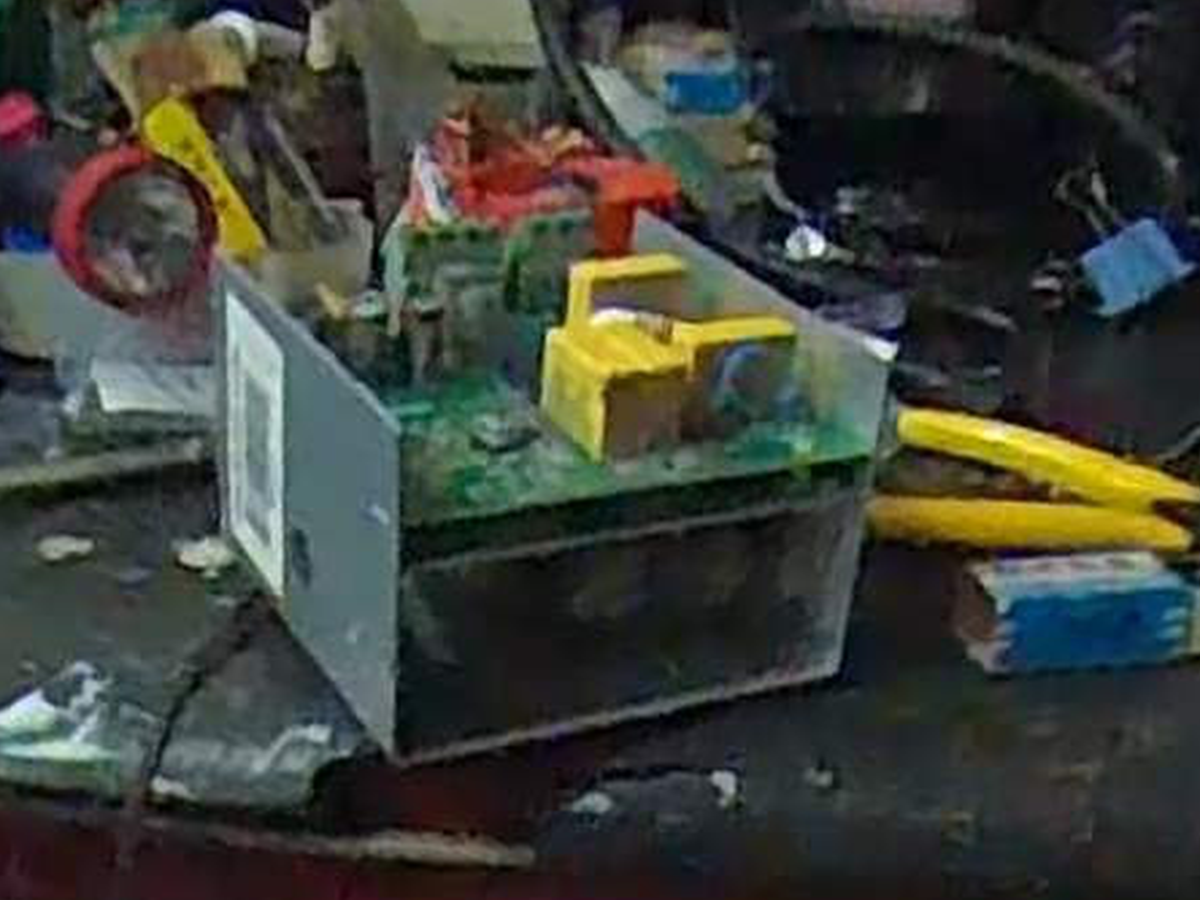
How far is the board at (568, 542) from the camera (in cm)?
44.2
